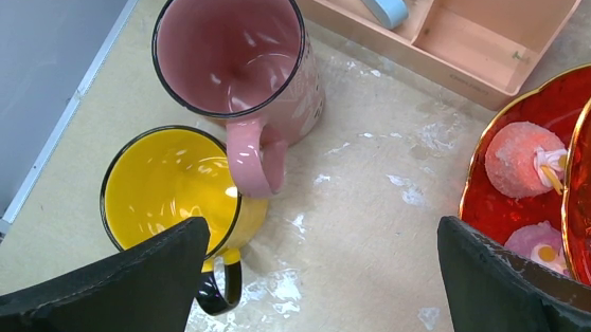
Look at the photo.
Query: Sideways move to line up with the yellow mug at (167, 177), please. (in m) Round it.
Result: Left 0.12 metres
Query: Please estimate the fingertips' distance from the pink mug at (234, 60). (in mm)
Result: 206 millimetres
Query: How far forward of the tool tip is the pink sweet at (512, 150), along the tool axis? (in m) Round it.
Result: 0.11 metres
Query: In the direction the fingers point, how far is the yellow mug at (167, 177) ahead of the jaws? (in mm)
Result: 115 millimetres
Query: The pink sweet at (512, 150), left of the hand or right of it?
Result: Right
